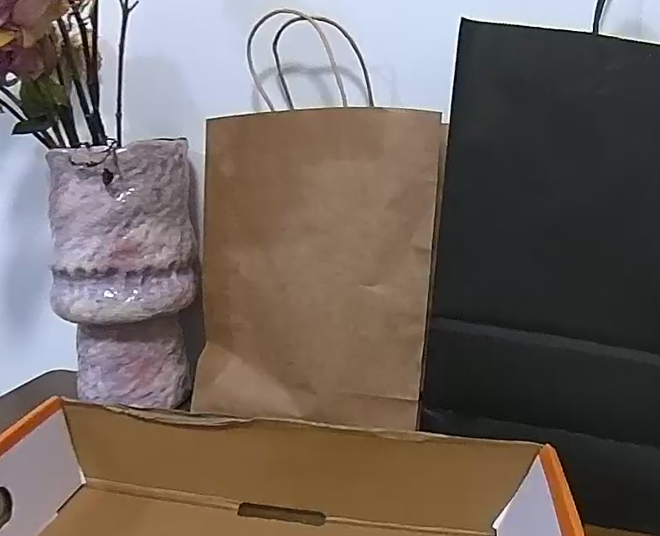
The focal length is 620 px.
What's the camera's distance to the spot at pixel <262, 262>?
50.3 cm
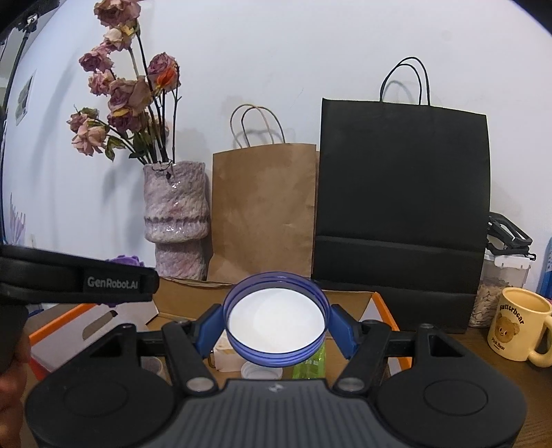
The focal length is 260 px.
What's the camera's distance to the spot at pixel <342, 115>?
31.7 cm
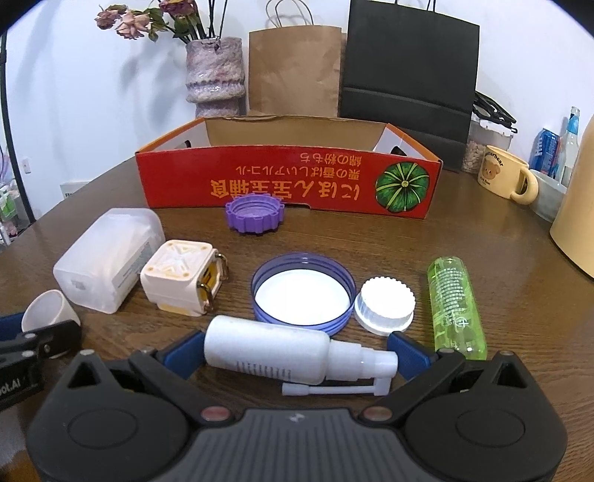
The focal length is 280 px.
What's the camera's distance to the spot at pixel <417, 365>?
9.9 cm
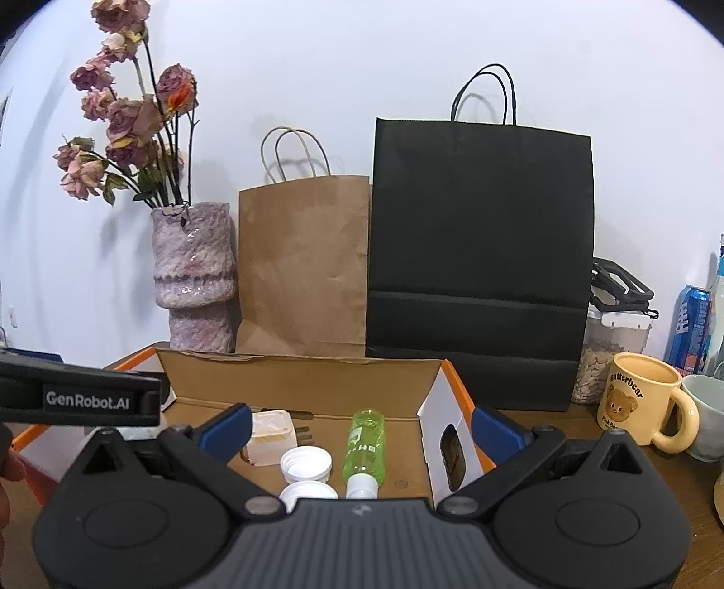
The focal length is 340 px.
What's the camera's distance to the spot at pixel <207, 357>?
34.0 cm
